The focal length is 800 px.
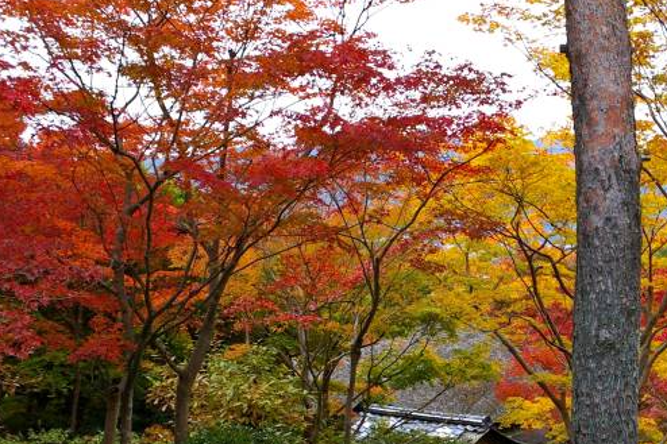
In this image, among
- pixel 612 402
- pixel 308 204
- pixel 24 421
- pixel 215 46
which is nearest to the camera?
pixel 612 402

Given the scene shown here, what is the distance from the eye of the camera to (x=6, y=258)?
21.6 ft

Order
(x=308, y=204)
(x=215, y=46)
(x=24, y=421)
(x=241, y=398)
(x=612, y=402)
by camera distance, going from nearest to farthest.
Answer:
(x=612, y=402) < (x=215, y=46) < (x=308, y=204) < (x=241, y=398) < (x=24, y=421)

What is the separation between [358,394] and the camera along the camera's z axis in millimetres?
12236

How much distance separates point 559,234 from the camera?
869 cm

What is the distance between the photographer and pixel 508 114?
757 cm

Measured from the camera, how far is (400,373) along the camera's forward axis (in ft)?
41.1

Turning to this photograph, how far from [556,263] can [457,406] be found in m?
9.30

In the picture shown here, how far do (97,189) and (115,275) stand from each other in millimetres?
740

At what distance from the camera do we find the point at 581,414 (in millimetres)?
4442

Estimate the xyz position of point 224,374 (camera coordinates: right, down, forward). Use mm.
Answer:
(-1540, 2224, 11825)

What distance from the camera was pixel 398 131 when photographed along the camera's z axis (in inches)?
282

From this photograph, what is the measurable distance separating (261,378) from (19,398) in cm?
422

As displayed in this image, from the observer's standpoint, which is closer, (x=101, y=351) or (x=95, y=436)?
(x=101, y=351)

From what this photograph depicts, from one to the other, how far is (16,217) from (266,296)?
4.88 metres

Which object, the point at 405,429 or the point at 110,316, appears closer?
the point at 110,316

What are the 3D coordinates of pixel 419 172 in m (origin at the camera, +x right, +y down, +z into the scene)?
(0.88, -0.50, 8.08)

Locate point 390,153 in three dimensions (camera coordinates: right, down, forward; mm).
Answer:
(546, -634, 7432)

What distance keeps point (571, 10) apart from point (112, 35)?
347 centimetres

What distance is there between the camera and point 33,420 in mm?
13600

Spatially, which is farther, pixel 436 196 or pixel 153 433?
pixel 153 433

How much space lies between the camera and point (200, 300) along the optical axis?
9.40m

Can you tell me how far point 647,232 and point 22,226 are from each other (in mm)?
6353
